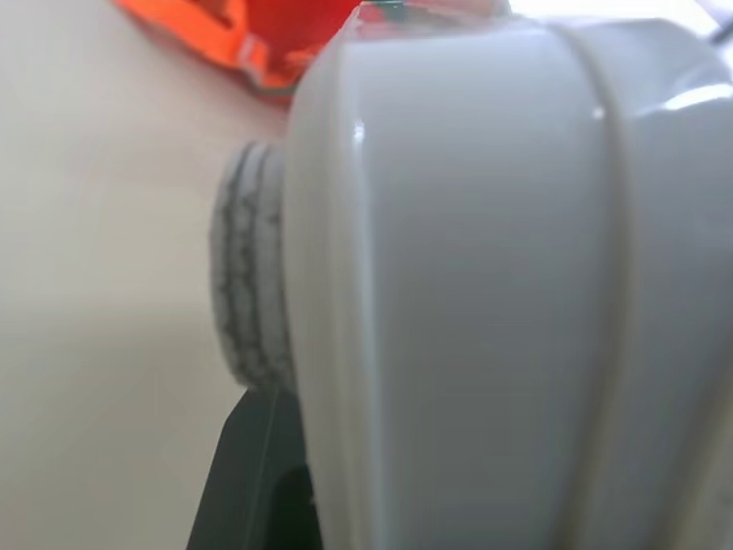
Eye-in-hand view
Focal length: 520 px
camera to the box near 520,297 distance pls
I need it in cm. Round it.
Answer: 5 cm
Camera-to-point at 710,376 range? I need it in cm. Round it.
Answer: 5 cm
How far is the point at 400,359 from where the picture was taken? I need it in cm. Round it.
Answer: 5 cm
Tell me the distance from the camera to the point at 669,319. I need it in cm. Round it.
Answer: 5 cm
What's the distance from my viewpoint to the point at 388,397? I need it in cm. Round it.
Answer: 5 cm
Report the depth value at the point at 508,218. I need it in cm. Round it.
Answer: 5 cm
